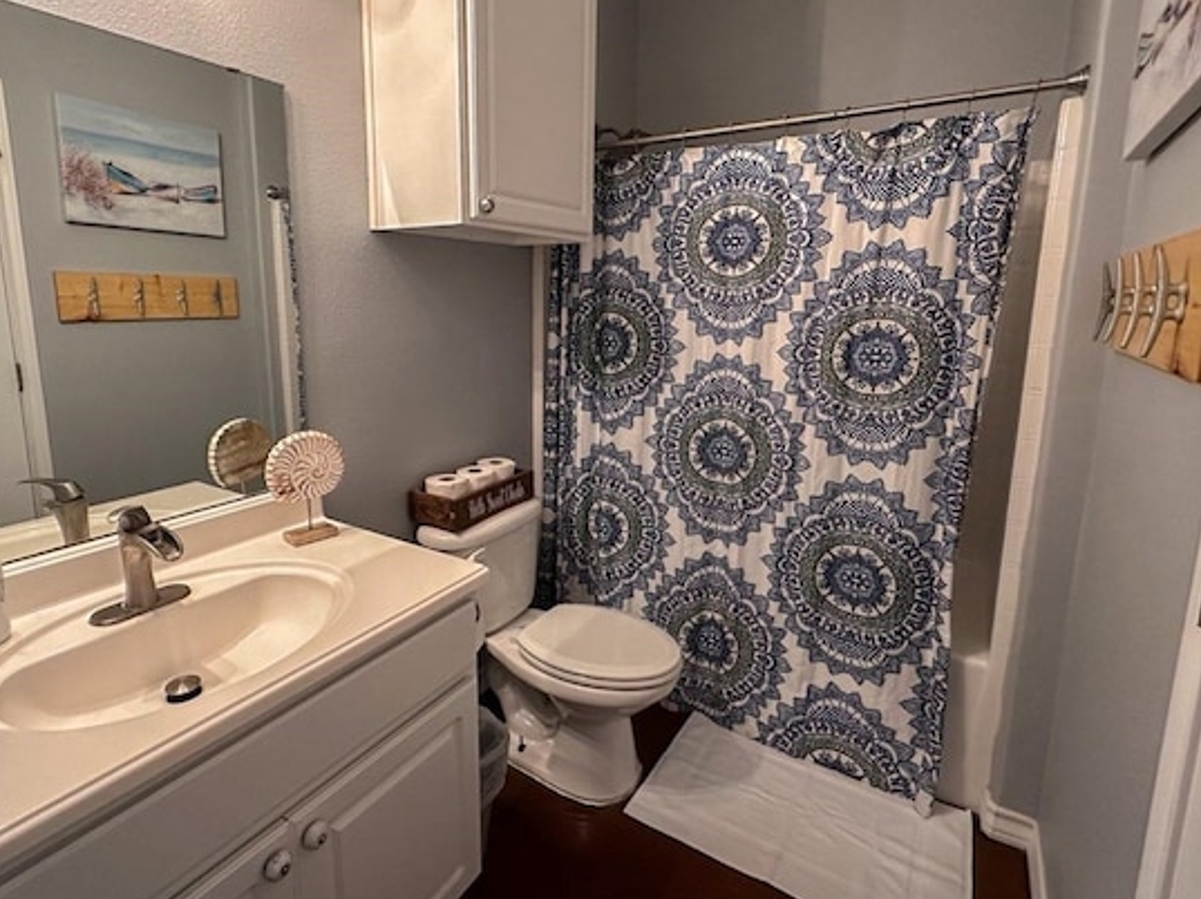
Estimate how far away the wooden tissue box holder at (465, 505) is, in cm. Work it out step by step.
Opposite edges: (409, 515), (535, 494)
Real size: about 33.7 cm
Size in the image = sqrt((535 - 409)^2 + (515 - 494)^2) = 128 px
Focal length: about 650 px
Depth = focal length * real size / size in the image = 650 * 33.7 / 128 = 171.1 cm
